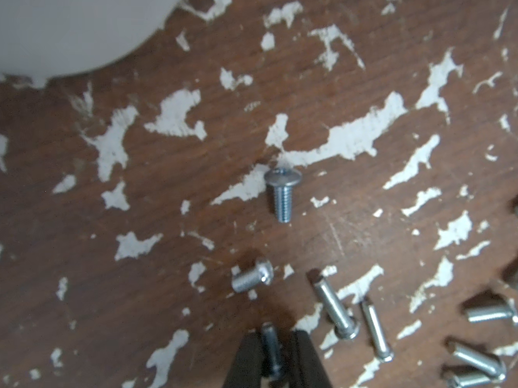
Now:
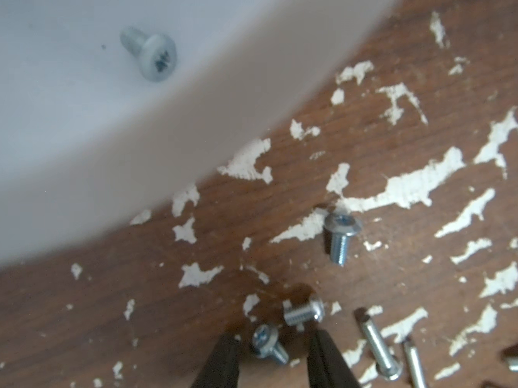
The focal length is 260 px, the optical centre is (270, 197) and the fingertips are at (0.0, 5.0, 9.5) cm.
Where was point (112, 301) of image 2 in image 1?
[42, 280]
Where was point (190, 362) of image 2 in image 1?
[137, 342]
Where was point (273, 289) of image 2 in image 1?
[219, 255]
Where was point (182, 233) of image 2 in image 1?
[113, 199]
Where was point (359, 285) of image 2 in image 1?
[310, 245]
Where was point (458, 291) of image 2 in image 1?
[412, 244]
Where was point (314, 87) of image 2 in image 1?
[240, 30]
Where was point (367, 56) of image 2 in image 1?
out of view
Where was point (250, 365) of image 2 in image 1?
[203, 341]
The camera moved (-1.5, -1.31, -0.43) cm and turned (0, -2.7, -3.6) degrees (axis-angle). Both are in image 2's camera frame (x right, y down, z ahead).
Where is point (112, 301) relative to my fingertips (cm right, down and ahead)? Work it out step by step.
In image 1: (42, 280)
Lens distortion: small
Corrected for the turn = (42, 280) rotated by (0, 2.7, 3.6) degrees = (58, 263)
Parallax in x = 58 - 112 = -54 px
Pixels from centre = 58 - 270 = -212 px
Depth = (focal length * move right - pixels from centre * move ahead) / parallax = (260 * (-1.5) - (-212) * (-0.43)) / (-54) = (-390 - 91.16) / (-54) = -481.16 / (-54) = 8.9 cm
Right of the camera ≈ -5.4 cm
Down from the camera ≈ 3.3 cm
From the fingertips = (right, down, depth) - fingertips = (-5.4, 3.3, 8.9) - (0.0, 5.0, 9.5) = (-5.4, -1.7, -0.6) cm
Between the fingers? no
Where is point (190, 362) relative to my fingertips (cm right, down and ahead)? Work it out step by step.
In image 1: (137, 342)
Lens distortion: small
Corrected for the turn = (137, 342) rotated by (0, 2.7, 3.6) degrees = (144, 331)
Parallax in x = 144 - 190 = -46 px
Pixels from centre = 144 - 270 = -126 px
Depth = (focal length * move right - pixels from centre * move ahead) / parallax = (260 * (-1.5) - (-126) * (-0.43)) / (-46) = (-390 - 54.18) / (-46) = -444.18 / (-46) = 9.7 cm
Right of the camera ≈ -3.0 cm
Down from the camera ≈ 5.8 cm
From the fingertips = (right, down, depth) - fingertips = (-3.0, 5.8, 9.7) - (0.0, 5.0, 9.5) = (-3.0, 0.8, 0.2) cm
Between the fingers? maybe
